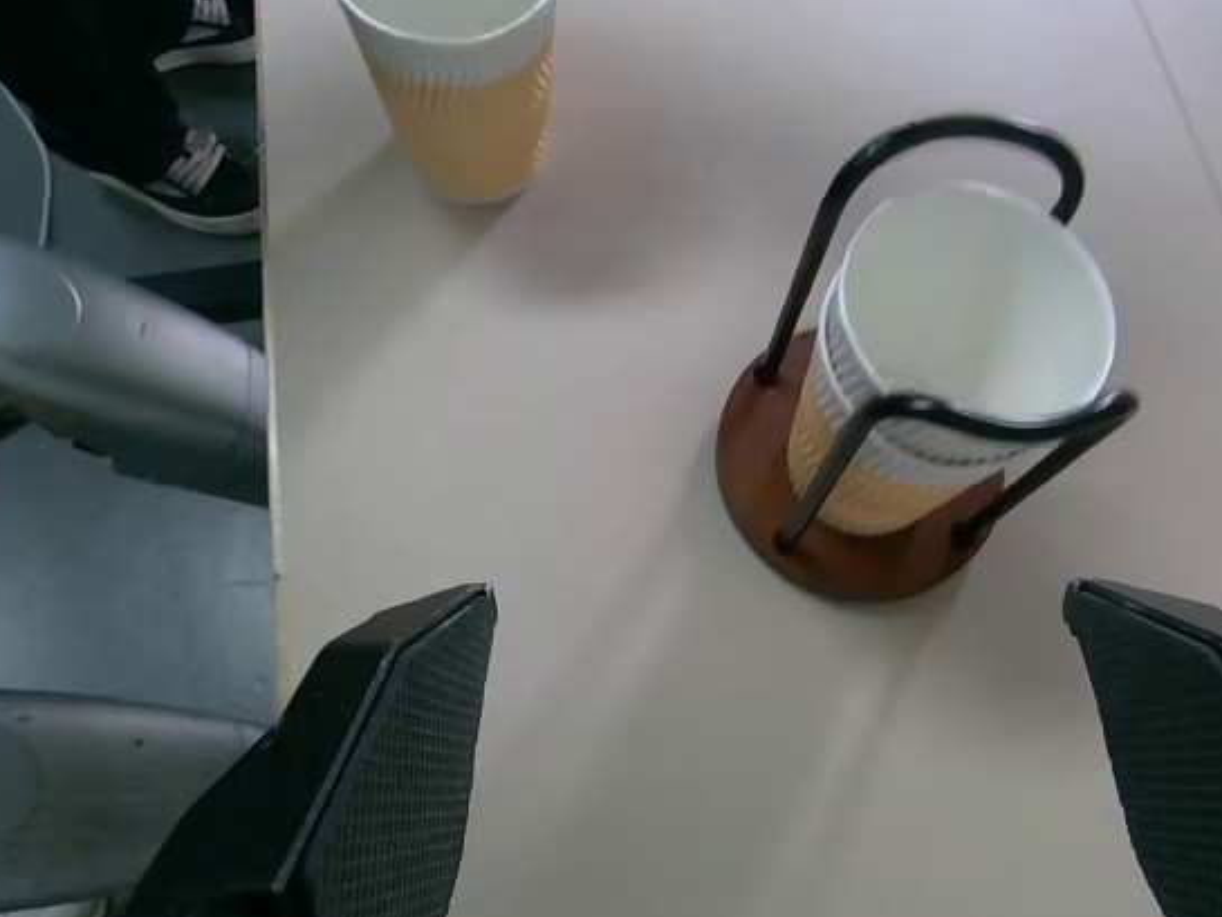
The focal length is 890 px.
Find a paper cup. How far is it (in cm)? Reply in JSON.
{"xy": [458, 50], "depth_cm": 26.8}
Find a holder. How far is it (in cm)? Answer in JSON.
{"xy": [830, 563], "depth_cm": 30.4}
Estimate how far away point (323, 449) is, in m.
0.309
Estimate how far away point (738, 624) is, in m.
0.308
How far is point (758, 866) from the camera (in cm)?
28.4
